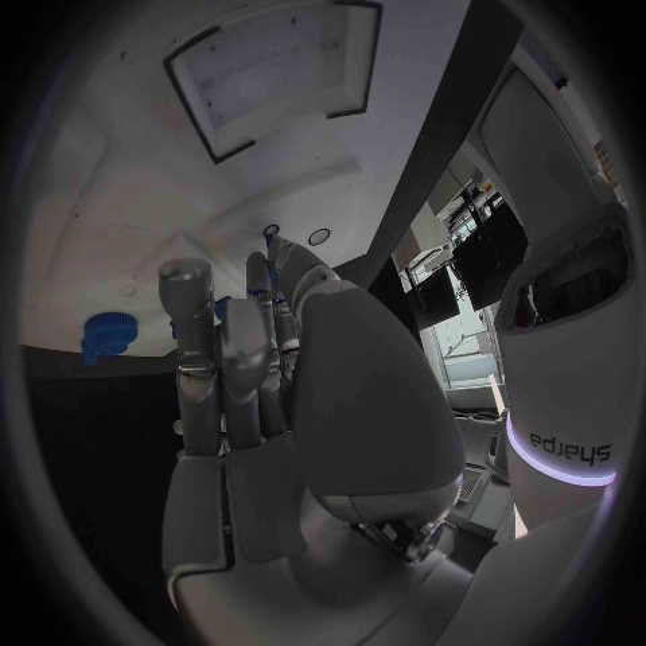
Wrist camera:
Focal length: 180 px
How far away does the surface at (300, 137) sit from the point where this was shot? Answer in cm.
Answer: 7.7 cm
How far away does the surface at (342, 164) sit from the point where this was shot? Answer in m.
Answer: 0.103 m
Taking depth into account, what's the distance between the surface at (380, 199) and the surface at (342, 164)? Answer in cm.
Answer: 7.2 cm
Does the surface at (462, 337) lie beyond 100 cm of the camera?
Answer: yes
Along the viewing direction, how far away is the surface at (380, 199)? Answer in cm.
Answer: 15.8 cm
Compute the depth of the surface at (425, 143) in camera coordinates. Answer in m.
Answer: 0.106 m
